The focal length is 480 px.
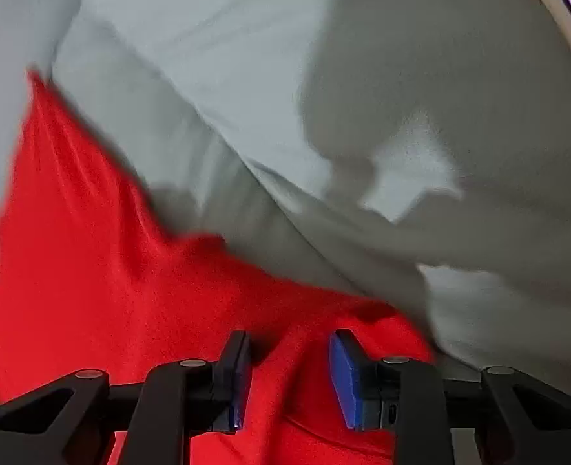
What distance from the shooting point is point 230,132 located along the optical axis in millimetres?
259

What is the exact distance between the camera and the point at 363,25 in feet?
0.519

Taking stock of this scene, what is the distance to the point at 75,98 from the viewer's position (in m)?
0.405

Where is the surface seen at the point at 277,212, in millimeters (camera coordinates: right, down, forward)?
(-4, -10, 242)

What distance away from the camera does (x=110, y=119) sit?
36.2 cm

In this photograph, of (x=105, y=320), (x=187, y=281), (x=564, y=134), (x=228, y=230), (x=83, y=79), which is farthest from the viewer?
(x=83, y=79)

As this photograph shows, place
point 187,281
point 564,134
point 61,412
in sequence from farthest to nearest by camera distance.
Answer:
point 187,281
point 564,134
point 61,412

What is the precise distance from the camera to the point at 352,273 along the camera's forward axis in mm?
204

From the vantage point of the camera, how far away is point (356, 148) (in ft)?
0.591

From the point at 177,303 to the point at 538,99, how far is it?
169 mm

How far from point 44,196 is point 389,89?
37.1 centimetres

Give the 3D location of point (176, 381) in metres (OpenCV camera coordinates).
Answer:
(-0.021, 0.028, 0.087)

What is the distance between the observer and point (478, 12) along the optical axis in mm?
127

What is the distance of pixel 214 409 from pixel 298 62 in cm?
14.6

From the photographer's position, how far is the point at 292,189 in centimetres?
23.1

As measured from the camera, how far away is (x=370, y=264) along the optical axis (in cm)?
19.5

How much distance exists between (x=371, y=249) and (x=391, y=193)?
2.8 centimetres

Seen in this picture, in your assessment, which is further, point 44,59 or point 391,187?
point 44,59

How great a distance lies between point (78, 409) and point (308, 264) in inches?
6.26

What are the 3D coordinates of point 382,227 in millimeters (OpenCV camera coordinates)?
(38, -2, 185)

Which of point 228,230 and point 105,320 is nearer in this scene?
point 228,230

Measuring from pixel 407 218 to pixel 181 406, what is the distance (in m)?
0.118

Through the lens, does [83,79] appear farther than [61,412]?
Yes
